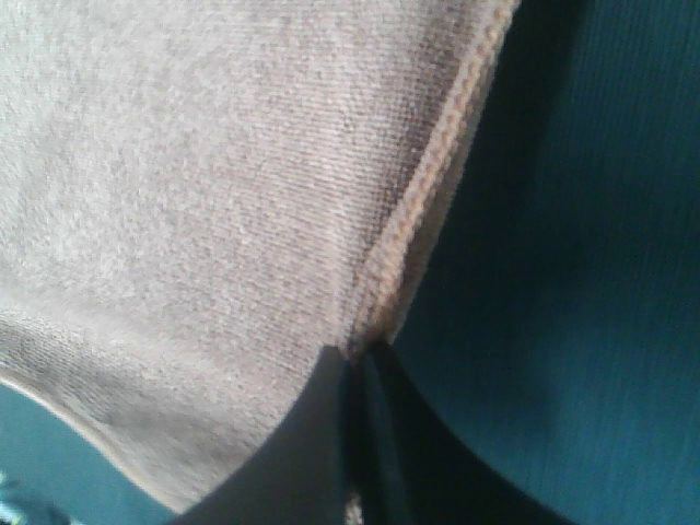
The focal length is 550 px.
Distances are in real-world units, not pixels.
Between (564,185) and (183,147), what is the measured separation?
104mm

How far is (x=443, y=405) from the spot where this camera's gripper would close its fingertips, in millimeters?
37

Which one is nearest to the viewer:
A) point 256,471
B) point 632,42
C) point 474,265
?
point 256,471

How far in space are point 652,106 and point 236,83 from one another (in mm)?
99

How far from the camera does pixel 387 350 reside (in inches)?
4.41

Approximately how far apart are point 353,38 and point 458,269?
61mm

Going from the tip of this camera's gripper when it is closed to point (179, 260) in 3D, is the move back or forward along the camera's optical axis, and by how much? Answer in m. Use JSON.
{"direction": "forward", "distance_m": 0.046}

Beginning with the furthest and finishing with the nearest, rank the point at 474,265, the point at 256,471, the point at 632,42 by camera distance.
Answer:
the point at 474,265
the point at 632,42
the point at 256,471

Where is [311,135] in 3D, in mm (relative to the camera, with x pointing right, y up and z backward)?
(-10, 28, -139)

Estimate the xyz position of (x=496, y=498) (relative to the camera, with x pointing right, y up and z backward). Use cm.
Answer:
(1.7, -3.0, -6.4)

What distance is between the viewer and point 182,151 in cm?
15.9

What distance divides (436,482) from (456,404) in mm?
78

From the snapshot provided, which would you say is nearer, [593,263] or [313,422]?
[313,422]

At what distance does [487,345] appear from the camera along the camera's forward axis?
0.14 metres

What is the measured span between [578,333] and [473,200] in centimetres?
3.8

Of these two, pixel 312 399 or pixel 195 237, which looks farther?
pixel 195 237

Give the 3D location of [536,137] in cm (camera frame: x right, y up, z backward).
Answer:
(3.9, 2.2, -11.6)

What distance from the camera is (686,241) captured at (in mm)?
108

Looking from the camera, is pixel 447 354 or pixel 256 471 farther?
pixel 447 354

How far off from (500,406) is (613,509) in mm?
34

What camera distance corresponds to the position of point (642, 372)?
0.392 feet

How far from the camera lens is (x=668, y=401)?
119 millimetres

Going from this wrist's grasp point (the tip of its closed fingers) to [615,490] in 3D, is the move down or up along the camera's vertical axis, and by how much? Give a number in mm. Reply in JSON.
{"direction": "down", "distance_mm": 27}

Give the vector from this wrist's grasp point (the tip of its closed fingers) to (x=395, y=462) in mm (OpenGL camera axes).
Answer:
(6, 2, 46)

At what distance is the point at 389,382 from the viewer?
0.10m

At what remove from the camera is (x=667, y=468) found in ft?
0.40

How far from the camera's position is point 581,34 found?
0.11 metres
